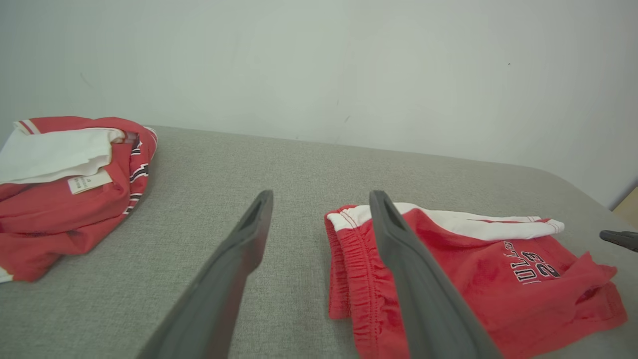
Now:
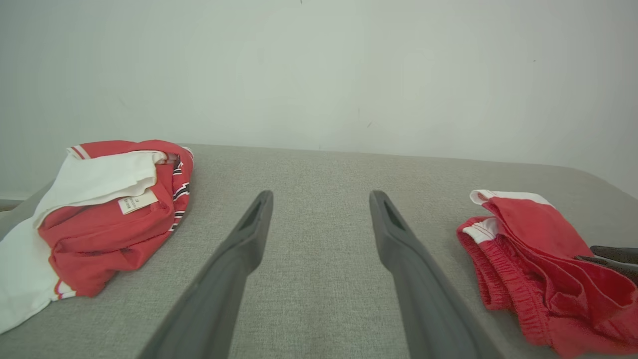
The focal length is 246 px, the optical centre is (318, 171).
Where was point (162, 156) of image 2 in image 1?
[120, 135]
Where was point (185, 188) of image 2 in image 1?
[143, 169]
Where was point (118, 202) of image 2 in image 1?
[68, 181]
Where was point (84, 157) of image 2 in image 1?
[33, 132]
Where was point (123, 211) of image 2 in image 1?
[73, 191]
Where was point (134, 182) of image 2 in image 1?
[86, 160]
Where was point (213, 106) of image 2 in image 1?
[185, 88]
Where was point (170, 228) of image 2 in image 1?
[125, 211]
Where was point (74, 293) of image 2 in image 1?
[11, 277]
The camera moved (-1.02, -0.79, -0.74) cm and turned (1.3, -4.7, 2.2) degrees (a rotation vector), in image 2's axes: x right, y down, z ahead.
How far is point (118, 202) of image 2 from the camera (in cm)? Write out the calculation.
Match in image 1: (68, 181)
Lens distortion: too large to triangulate
Estimated depth ≈ 23.4 cm
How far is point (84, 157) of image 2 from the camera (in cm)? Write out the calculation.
Match in image 1: (33, 132)
Lens distortion: too large to triangulate
Estimated depth ≈ 28.4 cm
